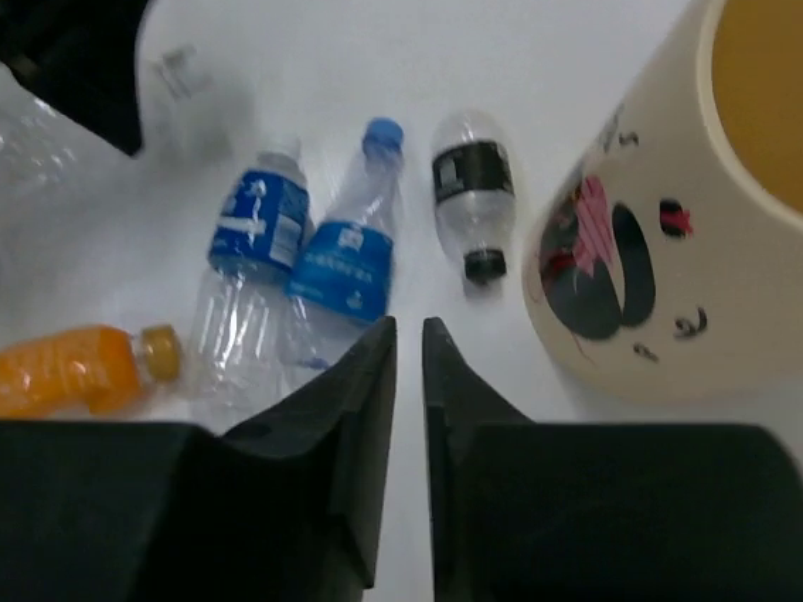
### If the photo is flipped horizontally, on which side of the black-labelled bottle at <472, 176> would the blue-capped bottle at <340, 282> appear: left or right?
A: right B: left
A

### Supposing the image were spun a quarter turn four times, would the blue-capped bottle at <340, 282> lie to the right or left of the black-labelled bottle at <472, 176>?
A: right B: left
B

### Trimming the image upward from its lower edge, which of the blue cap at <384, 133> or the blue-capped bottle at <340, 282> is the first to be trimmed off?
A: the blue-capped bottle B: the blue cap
A

